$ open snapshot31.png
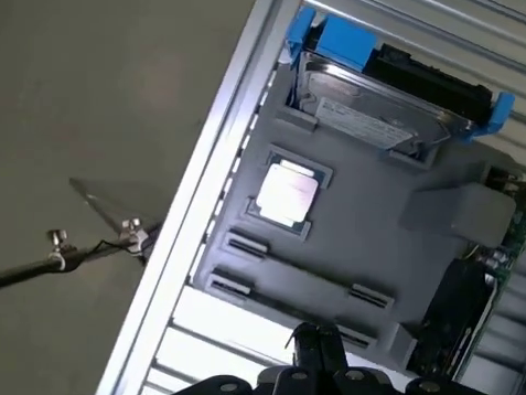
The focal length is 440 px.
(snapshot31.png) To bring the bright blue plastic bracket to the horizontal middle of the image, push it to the left.
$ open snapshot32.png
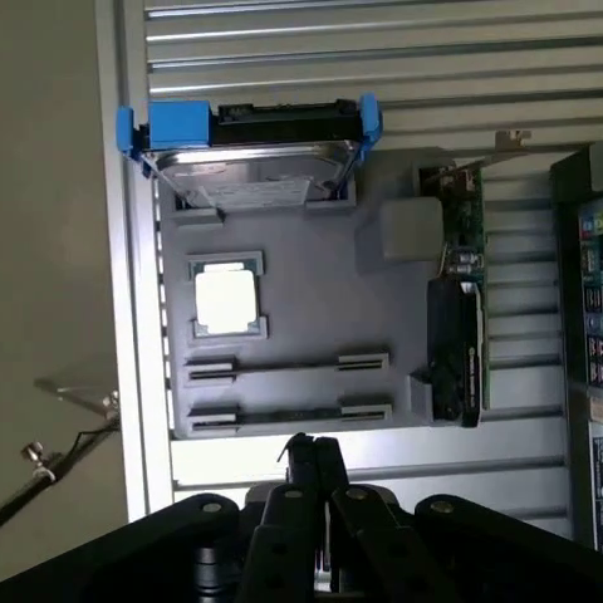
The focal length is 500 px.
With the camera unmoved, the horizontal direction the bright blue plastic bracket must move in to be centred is right.
